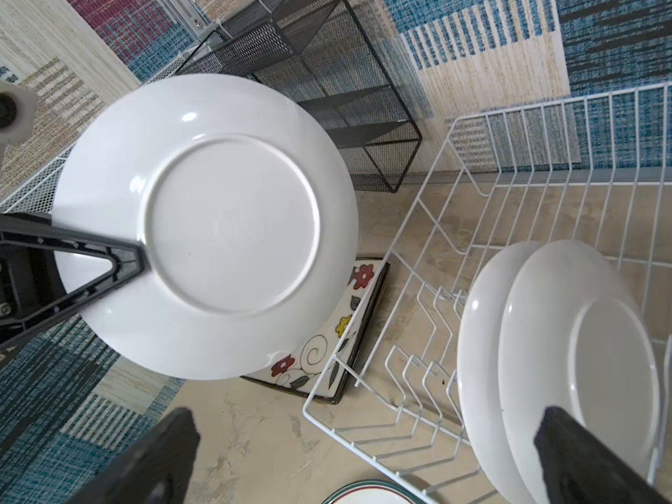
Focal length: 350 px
Question: What's the distance to the spot at pixel (459, 452) from the camera position?
1) 376 mm
2) 265 mm
Answer: 1

Question: camera distance: the spot at pixel (659, 17) less than the spot at pixel (446, 275)?
1) No
2) Yes
Answer: 2

Question: Can you tell how far the spot at pixel (537, 486) is from the camera?
1) 223 mm
2) 123 mm
3) 68 mm
4) 38 mm
Answer: 1

Question: How much farther from the camera is the spot at pixel (531, 177) than the spot at pixel (332, 297)?
1) 236 mm
2) 1095 mm
3) 508 mm
Answer: 1

Question: Where along the depth axis is the spot at pixel (190, 10), counting from the camera?
1) 710 mm
2) 440 mm
3) 1147 mm
4) 1851 mm
Answer: 1

Question: I'd like to know the distance between the spot at pixel (332, 297) and the spot at pixel (537, 486).
1) 99 mm
2) 175 mm
Answer: 2

